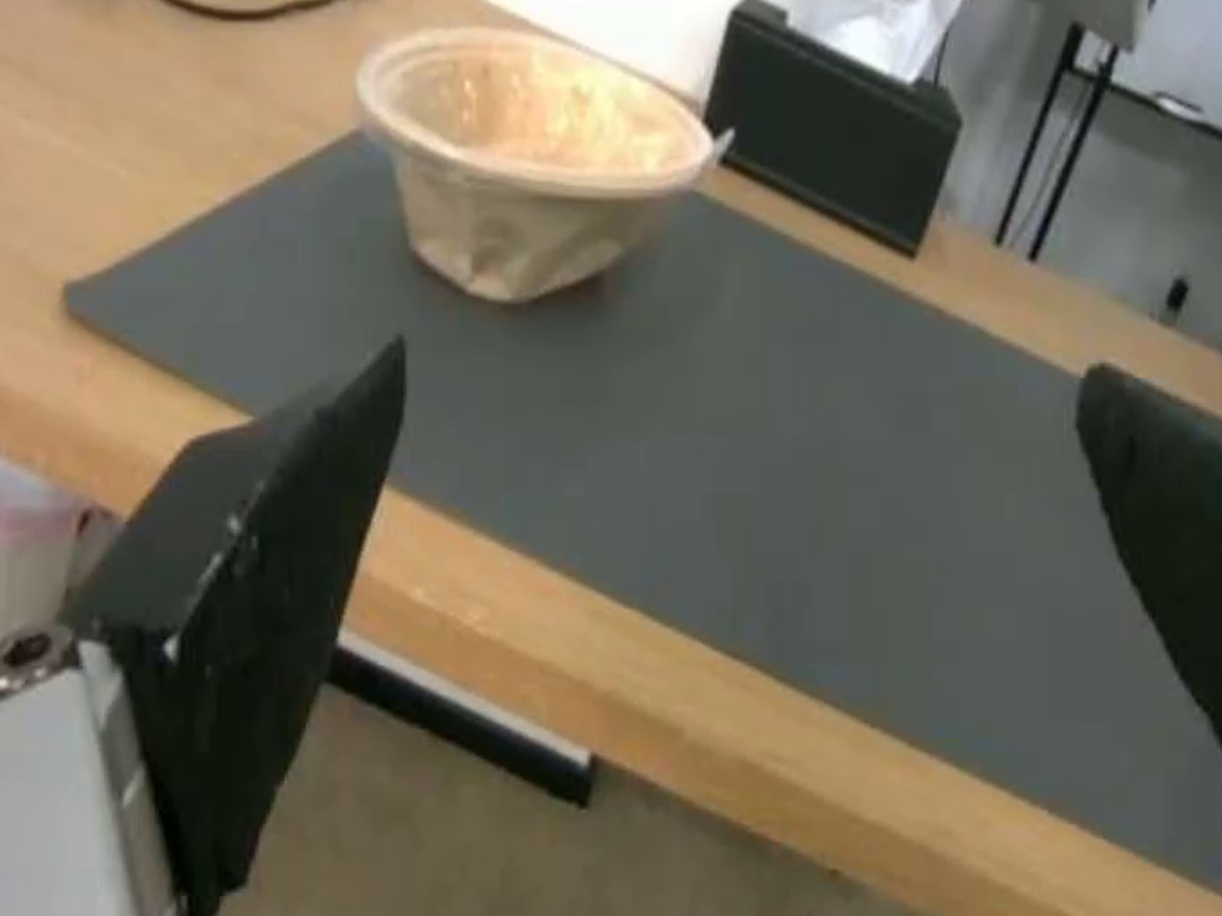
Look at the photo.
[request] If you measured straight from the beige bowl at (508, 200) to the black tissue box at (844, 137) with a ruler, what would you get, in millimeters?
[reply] 400 mm
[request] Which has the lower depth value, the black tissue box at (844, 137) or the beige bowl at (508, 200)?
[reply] The beige bowl
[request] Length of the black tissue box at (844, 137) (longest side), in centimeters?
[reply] 19.3 cm
